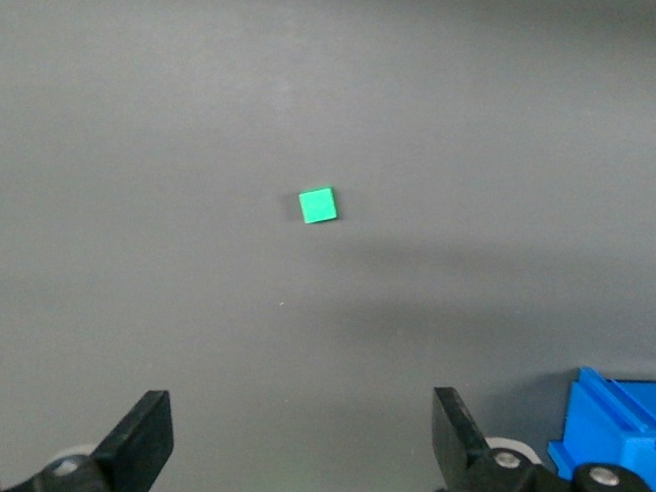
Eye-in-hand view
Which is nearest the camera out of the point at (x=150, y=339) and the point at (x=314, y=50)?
point at (x=314, y=50)
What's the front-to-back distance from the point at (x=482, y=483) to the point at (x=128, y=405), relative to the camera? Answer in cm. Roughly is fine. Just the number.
54
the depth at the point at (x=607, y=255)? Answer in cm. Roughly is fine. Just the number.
56
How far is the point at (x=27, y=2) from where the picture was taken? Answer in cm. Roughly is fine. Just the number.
51
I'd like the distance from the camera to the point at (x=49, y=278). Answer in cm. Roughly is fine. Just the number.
59
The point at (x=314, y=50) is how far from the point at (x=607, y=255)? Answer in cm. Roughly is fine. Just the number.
44
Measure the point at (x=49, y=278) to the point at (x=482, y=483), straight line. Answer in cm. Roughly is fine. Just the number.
64
